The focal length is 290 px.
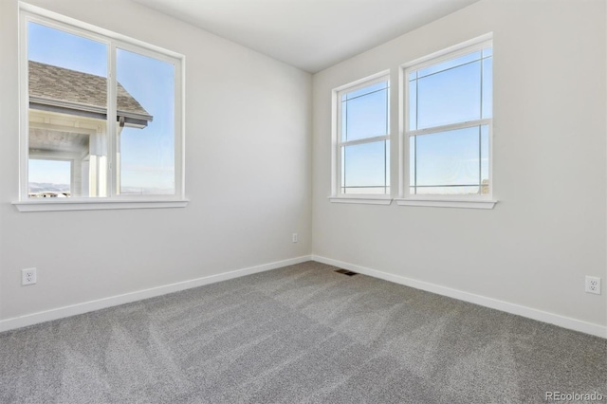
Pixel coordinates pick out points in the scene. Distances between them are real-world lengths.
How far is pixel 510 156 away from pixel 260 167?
2582 mm

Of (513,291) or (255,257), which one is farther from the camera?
(255,257)

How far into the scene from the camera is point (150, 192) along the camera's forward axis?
2869 mm

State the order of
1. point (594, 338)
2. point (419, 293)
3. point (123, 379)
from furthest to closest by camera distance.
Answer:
point (419, 293) > point (594, 338) > point (123, 379)

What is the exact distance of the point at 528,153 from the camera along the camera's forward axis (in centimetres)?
236

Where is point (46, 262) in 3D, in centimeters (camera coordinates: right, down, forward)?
(-200, 47, 229)

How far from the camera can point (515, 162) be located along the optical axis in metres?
2.43

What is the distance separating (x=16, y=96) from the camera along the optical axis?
84.8 inches

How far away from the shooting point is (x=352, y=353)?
1847 millimetres

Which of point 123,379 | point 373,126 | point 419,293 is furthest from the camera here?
point 373,126

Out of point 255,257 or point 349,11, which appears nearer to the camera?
point 349,11

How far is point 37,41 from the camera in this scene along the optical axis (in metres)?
2.30

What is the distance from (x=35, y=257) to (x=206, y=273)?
4.67ft

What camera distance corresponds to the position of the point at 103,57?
102 inches

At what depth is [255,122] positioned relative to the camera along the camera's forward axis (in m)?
3.60

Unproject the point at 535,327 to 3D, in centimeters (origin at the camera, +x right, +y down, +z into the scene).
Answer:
(174, 94, 220)

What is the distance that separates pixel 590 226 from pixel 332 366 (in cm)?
208

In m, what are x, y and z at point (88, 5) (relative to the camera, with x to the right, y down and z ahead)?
(-1.77, -1.62, 2.41)

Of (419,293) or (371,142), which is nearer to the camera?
(419,293)

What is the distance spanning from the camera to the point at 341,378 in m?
1.60

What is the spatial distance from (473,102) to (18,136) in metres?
3.80

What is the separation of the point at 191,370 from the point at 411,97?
127 inches

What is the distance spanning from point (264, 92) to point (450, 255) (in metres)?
2.82
